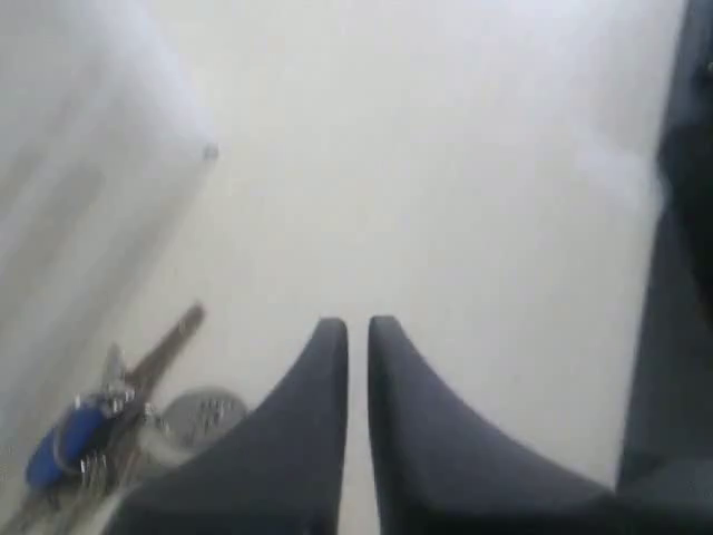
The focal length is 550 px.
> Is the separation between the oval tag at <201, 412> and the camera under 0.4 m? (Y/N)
Y
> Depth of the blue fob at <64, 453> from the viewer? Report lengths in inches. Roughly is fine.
9
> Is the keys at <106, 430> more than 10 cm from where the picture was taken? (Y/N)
Y
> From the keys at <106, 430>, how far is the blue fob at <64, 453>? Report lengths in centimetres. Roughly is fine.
2
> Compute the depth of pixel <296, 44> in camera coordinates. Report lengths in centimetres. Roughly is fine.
33
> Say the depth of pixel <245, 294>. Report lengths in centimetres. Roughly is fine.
25
